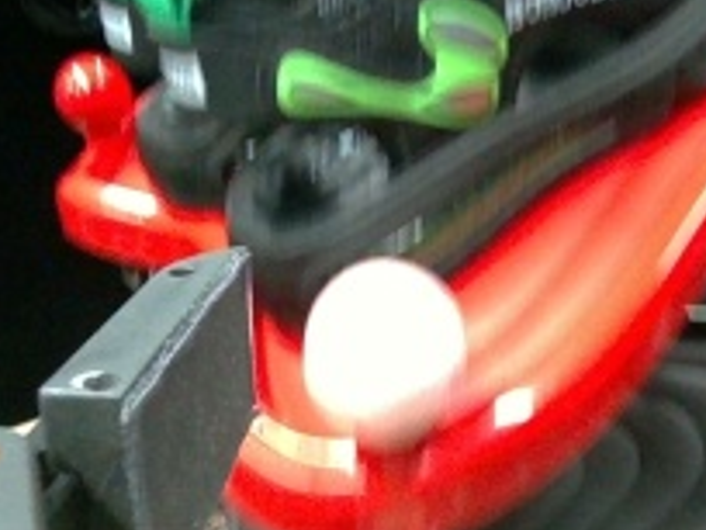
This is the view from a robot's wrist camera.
Of the two, the sandals at x=455, y=15 and point x=39, y=178, the one nearest the camera is the sandals at x=455, y=15.
Of the two, the knob at x=382, y=344 and point x=306, y=143, the one nearest the camera is the knob at x=382, y=344.
Of the two, point x=690, y=386 and point x=323, y=206, the one nearest the camera is point x=323, y=206.
Of the two, point x=652, y=486 and point x=261, y=479, the one nearest the camera is point x=261, y=479.
The actual distance between the knob at x=382, y=344 and point x=306, y=143 is close to 6.7 centimetres.
